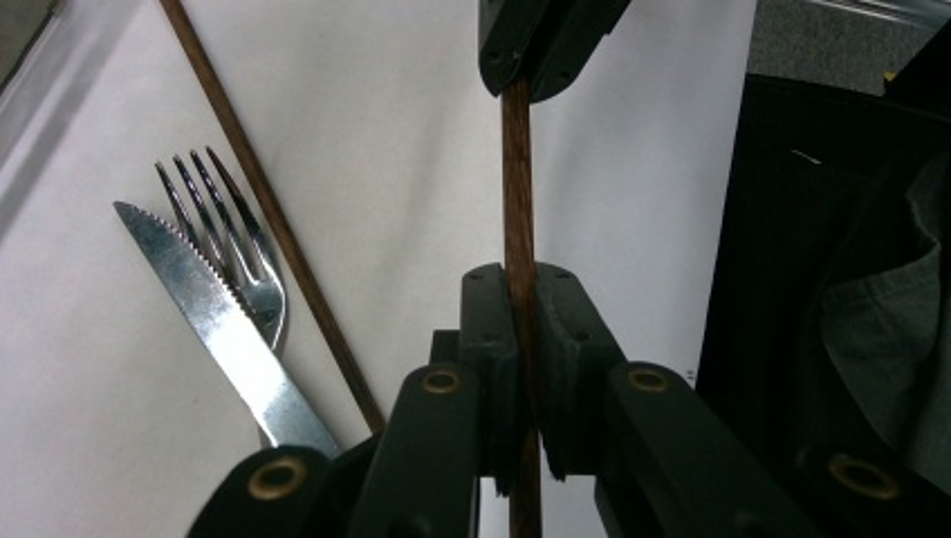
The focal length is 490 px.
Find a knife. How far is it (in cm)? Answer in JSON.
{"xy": [214, 321], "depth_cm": 14.1}
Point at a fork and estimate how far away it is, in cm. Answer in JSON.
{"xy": [232, 240], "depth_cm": 15.4}
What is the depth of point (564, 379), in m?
0.08
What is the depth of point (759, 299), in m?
0.21
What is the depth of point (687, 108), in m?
0.17
